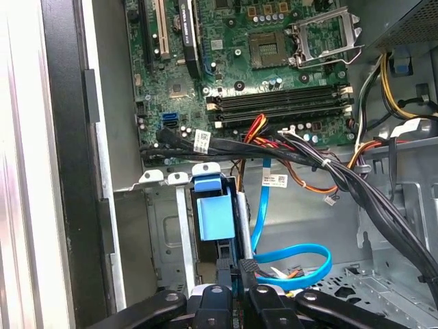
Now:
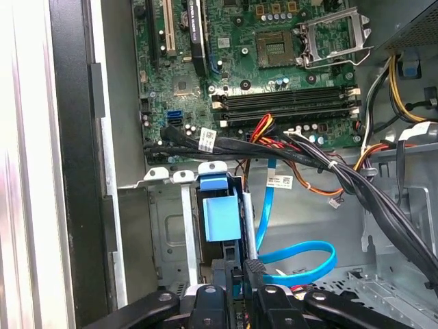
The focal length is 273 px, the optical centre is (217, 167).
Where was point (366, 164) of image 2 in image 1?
[360, 161]
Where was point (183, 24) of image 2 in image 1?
[176, 27]
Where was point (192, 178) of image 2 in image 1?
[186, 180]
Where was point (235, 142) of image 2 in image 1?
[230, 143]
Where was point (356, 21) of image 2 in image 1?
[346, 20]
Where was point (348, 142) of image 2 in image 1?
[341, 140]
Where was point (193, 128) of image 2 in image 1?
[188, 130]
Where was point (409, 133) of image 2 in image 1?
[401, 130]
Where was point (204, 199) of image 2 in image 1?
[198, 200]
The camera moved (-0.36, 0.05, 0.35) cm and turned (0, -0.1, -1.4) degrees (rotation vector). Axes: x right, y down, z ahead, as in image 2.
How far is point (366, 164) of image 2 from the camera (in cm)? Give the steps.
In image 1: (360, 161)
Lens distortion: small
With the camera's turn undone = (360, 161) rotated by (0, 0.1, 1.4) degrees = (361, 164)
Disparity in x = 361 - 366 = -5 px, too small to triangulate
Depth ≈ 28.2 cm
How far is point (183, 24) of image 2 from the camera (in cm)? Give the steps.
In image 1: (176, 27)
Lens distortion: small
With the camera's turn undone = (176, 27) rotated by (0, 0.1, 1.4) degrees = (180, 26)
Disparity in x = 180 - 183 = -3 px, too small to triangulate
Depth ≈ 30.3 cm
